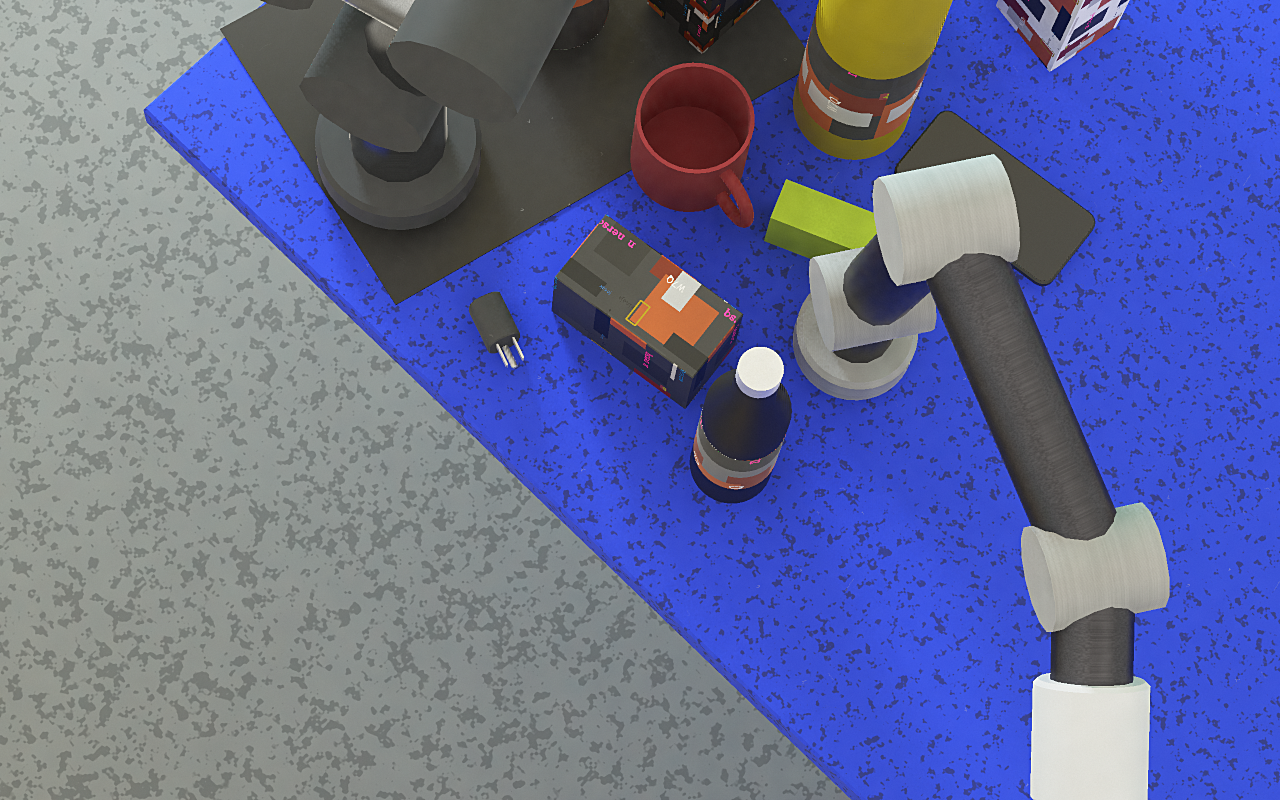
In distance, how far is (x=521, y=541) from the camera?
288.2cm

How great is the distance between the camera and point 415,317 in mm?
2233

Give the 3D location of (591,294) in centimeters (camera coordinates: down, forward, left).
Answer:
(-7.4, 216.4, 3.4)

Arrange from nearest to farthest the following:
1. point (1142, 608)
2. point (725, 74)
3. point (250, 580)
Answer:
point (1142, 608) → point (725, 74) → point (250, 580)

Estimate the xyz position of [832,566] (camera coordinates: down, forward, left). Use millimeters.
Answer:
(119, 2197, -138)

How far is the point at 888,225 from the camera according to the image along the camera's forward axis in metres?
1.861

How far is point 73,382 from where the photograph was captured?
2902 millimetres

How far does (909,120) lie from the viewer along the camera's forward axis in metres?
2.300

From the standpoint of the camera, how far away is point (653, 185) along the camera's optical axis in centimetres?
224.1

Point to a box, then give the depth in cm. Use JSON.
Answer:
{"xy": [645, 311], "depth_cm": 216.3}

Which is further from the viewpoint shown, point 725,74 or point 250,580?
point 250,580

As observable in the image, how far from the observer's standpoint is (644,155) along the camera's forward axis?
7.250 ft

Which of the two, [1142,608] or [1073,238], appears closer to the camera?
[1142,608]

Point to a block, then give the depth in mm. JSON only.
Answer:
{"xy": [817, 223], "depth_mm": 2218}

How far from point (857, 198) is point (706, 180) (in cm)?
13.5

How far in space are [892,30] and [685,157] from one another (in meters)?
0.263

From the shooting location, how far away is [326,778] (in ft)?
9.210

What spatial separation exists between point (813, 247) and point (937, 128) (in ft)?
0.464

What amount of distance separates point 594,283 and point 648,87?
0.153 m
